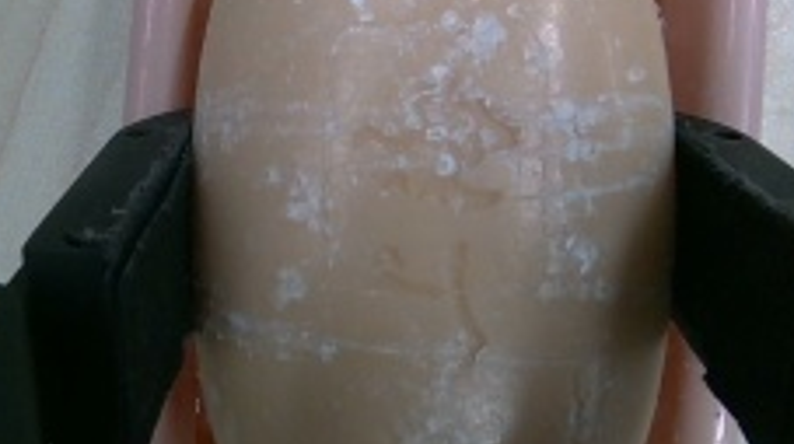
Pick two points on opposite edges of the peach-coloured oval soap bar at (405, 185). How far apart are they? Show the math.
Physical size: about 5.0 cm
Opposite edges: (201, 185), (669, 185)
Apparent size = 669 - 201 = 468 px
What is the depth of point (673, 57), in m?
0.106
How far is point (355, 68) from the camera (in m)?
0.074
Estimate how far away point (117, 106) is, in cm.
13.6
